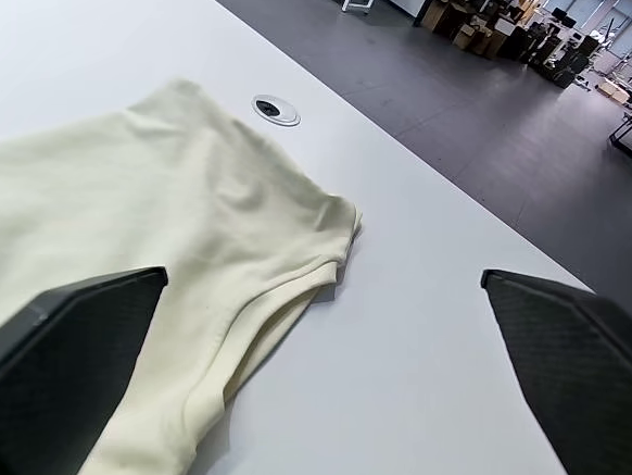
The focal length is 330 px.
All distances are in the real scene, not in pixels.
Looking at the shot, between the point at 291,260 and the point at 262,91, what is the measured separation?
252mm

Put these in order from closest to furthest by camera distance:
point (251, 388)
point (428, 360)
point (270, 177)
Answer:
point (251, 388), point (428, 360), point (270, 177)

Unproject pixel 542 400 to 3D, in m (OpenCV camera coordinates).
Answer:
(0.049, 0.035, 0.068)

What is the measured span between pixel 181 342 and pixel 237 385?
39 millimetres

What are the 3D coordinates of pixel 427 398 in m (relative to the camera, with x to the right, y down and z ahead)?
(0.078, 0.112, 0.223)

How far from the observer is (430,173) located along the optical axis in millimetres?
444

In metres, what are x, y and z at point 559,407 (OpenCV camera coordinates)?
(0.049, 0.034, 0.062)

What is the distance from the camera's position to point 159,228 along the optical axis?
0.743 feet

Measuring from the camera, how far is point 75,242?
19.9 centimetres

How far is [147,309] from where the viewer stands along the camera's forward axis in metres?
0.089

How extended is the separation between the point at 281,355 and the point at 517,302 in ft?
0.510

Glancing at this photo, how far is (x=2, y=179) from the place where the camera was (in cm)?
20.9

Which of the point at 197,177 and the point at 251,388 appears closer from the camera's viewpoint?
the point at 251,388

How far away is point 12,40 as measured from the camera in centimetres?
30.0

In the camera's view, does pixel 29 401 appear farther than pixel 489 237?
No

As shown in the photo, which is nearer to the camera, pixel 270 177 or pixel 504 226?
pixel 270 177

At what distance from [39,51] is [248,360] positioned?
0.329 meters

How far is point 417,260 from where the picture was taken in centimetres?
31.8

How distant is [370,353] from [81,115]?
288mm

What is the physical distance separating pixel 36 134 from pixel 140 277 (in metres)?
0.231

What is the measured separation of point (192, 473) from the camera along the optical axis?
0.151 meters

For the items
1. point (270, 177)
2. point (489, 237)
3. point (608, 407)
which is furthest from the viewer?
point (489, 237)

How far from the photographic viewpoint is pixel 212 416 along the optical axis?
0.168m
